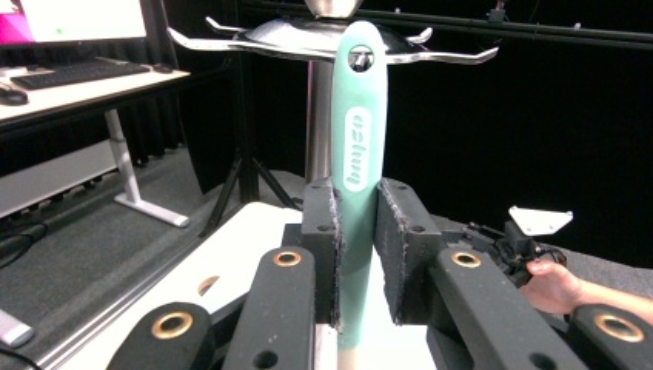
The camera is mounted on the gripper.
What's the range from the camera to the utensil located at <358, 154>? 3.6 in.
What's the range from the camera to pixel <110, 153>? 70.4 in.
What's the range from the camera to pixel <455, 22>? 45.2 in.
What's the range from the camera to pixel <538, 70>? 49.9 in.
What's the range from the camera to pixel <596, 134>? 51.3 in.
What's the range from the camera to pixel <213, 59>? 65.8 in.
